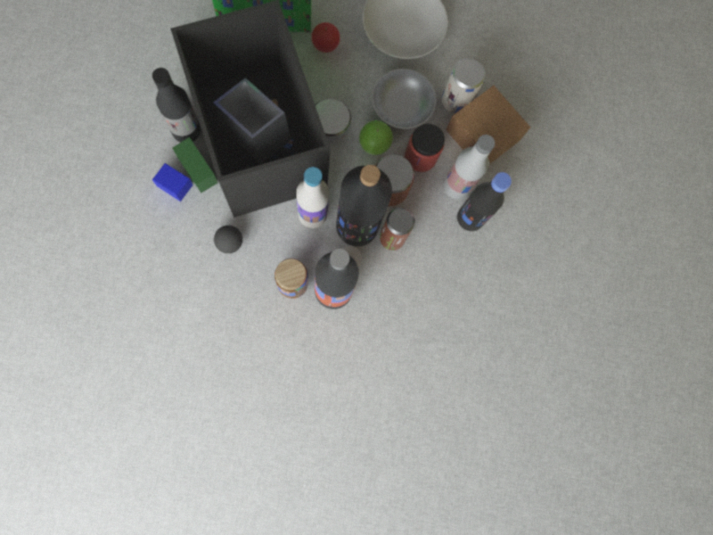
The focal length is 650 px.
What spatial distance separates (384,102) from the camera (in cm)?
138.4

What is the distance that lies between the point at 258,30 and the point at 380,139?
31.1cm

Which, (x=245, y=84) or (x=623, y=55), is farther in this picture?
(x=623, y=55)

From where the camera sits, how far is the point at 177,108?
47.19 inches

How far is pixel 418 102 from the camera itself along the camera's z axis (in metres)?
1.390

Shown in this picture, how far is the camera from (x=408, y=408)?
4.145 ft

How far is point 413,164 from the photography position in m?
1.330

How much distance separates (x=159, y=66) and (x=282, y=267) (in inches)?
21.23

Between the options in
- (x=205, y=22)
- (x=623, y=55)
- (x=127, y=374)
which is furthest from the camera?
(x=623, y=55)

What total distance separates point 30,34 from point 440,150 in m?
0.895

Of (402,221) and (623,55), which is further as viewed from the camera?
(623,55)

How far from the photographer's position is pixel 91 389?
4.040 feet

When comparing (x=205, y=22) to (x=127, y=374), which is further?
(x=127, y=374)

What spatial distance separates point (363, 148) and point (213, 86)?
34.5cm

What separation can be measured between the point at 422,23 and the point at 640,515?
3.629 feet

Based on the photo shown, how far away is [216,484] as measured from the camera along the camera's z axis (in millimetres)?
1212

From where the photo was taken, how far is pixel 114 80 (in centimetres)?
135.9

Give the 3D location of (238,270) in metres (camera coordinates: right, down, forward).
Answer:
(-0.236, 0.006, 1.296)

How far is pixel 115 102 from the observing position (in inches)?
53.14

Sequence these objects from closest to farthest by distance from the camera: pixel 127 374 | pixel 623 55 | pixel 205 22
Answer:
pixel 205 22, pixel 127 374, pixel 623 55

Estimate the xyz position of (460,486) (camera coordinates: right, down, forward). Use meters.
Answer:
(0.198, 0.418, 1.240)

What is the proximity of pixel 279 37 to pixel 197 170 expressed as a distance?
1.002 feet

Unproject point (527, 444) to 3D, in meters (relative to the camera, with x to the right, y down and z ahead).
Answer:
(0.332, 0.345, 1.265)
